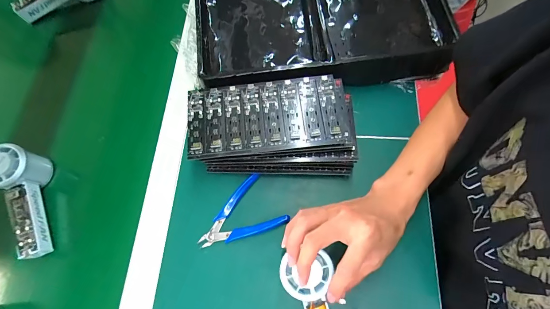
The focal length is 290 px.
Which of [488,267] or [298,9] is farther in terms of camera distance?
[298,9]

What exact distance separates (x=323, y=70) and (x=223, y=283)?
31.2 cm

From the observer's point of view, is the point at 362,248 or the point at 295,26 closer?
the point at 362,248

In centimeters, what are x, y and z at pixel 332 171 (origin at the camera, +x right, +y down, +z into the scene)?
(7.9, 2.3, 40.2)

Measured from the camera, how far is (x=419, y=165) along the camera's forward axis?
1.125 ft

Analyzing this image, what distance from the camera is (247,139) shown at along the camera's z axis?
0.37m

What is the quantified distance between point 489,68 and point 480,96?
0.118ft

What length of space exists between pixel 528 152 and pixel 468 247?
0.12 metres

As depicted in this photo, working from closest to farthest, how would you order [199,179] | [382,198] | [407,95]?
1. [382,198]
2. [199,179]
3. [407,95]

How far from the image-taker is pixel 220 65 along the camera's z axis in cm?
44.9

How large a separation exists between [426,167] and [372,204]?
0.08 m

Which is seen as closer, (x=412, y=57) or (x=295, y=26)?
(x=412, y=57)

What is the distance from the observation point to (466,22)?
891 mm

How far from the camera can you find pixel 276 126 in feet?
1.23

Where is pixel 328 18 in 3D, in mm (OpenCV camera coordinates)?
(83, -212, 457)

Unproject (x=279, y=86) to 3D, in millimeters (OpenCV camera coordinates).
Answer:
(6, -92, 396)

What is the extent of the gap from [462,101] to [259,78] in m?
0.25

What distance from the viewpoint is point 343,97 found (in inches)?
15.83

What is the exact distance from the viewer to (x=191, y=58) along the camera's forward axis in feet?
1.51

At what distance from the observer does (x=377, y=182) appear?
0.36 meters

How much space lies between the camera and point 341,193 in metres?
0.41

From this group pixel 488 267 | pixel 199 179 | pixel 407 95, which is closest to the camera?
pixel 488 267

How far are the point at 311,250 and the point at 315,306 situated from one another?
0.272 feet
